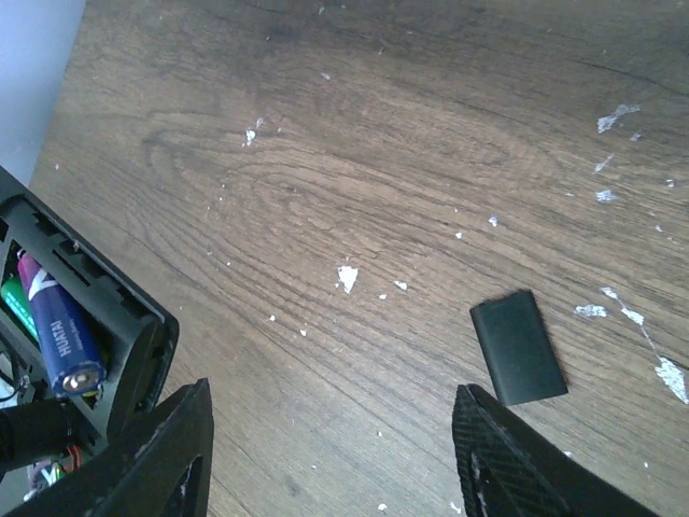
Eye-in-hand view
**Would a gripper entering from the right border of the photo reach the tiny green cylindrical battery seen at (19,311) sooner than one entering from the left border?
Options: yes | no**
no

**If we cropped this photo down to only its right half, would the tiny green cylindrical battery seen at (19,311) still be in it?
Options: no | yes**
no

